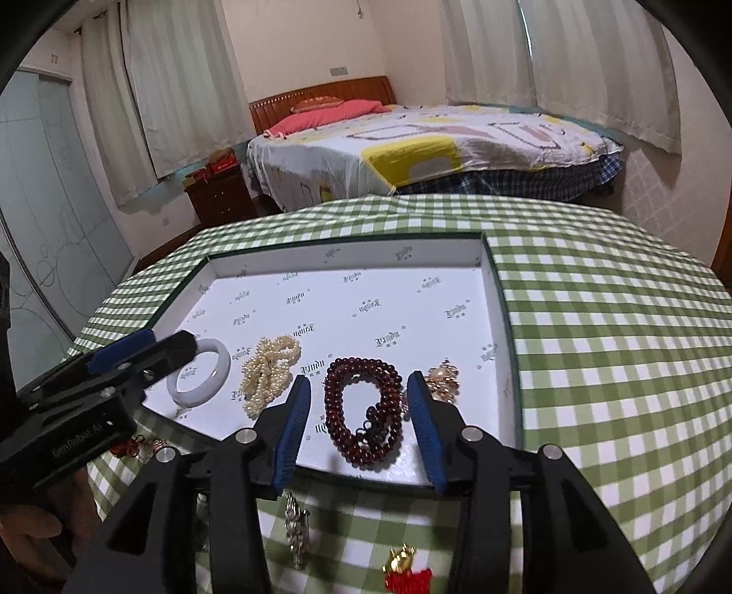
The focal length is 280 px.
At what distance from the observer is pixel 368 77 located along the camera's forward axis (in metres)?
1.979

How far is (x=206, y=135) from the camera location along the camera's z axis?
1691 mm

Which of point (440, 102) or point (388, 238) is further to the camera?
point (440, 102)

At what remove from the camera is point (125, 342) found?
5.73 inches

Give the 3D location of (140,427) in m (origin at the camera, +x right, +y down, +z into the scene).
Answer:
(-0.198, 0.104, 0.184)

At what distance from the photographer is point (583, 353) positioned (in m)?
0.155

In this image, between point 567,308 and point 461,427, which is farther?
point 567,308

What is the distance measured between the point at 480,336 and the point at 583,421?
0.099 meters

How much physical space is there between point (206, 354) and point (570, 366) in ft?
0.992

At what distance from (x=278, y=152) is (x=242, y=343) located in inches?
43.02

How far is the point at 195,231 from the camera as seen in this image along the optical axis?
6.897ft

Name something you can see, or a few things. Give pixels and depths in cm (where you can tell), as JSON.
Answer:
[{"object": "pearl strand", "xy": [268, 370]}, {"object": "gold-pink brooch", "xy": [442, 379], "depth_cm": 15.1}, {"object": "pale jade bangle", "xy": [220, 370]}, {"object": "shallow white box", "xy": [348, 263], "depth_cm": 28.3}, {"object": "dark red bead bracelet", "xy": [366, 411]}, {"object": "red-gold charm", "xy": [405, 571]}]

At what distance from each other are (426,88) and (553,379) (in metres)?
2.554

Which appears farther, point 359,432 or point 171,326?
point 171,326

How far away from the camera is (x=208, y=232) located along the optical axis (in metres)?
0.588

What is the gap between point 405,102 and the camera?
2069mm

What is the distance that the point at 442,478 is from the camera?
2.56 inches

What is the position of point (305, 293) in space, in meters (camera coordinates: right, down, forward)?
(-0.050, -0.019, 0.270)
